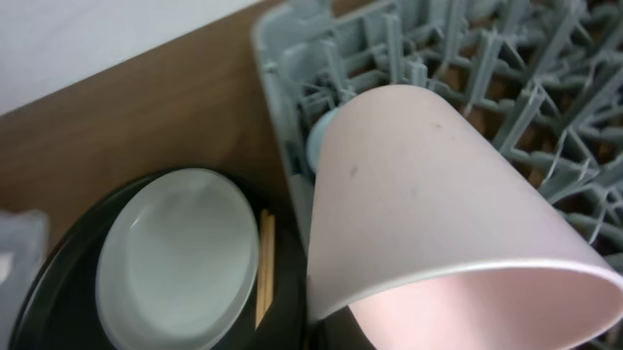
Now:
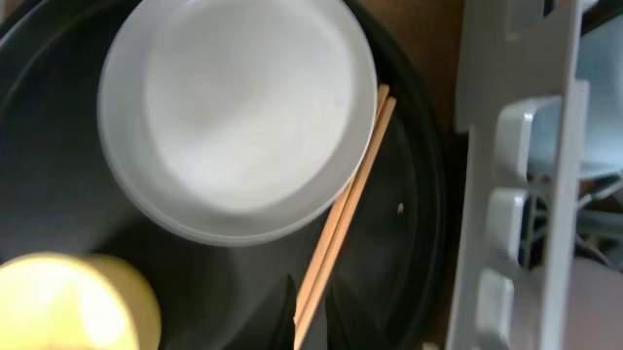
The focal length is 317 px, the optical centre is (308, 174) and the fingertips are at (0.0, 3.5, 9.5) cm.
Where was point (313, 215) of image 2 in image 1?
[240, 310]
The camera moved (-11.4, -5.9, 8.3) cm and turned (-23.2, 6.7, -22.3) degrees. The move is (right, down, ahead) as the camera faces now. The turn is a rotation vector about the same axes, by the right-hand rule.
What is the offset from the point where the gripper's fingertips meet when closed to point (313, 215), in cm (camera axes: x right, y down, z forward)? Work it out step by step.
In image 1: (240, 310)
Lens distortion: small
Without the rotation = (240, 310) rotated by (23.2, -6.7, 22.3) degrees = (185, 138)
Shift in x = 185 - 313 = -128 px
Pixels from centre = 185 - 308 = -123 px
Depth = (focal length * move right - pixels from centre * move ahead) / shift = (317 * (-11.4) - (-123) * 8.3) / (-128) = (-3613.8 - (-1020.9)) / (-128) = -2592.9 / (-128) = 20.3 cm
Right of the camera = (x - centre x) * depth / focal length = (313 - 308) * 20.3 / 317 = 0.3 cm
Down from the camera = (y - centre y) * depth / focal length = (215 - 174) * 20.3 / 317 = 2.6 cm
From the fingertips = (right, down, depth) - fingertips = (0.3, 2.6, 20.3) - (0.0, 3.5, 9.5) = (0.3, -0.9, 10.8) cm
Between the fingers? no
